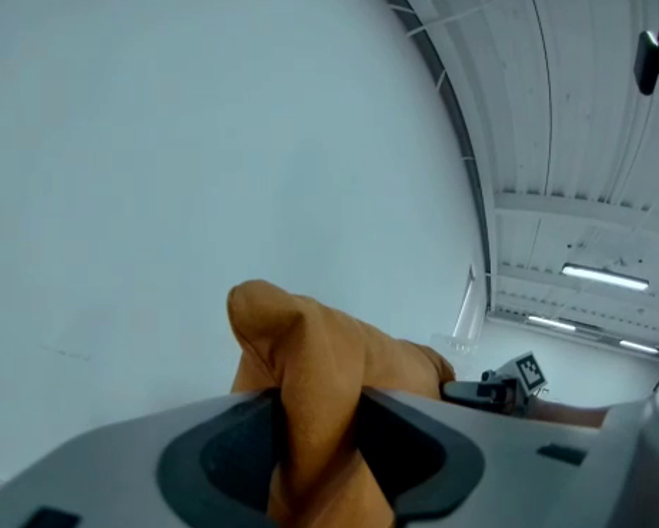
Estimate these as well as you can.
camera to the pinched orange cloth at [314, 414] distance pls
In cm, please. I'd estimate 7.4 centimetres.
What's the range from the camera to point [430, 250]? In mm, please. 1096 millimetres or so.
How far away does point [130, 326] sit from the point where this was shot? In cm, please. That's 25.2 centimetres.
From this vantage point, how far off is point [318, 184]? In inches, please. I'd estimate 20.1 inches.
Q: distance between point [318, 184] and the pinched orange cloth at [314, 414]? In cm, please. Estimated: 50.4 centimetres.
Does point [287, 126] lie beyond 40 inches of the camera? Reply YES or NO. NO
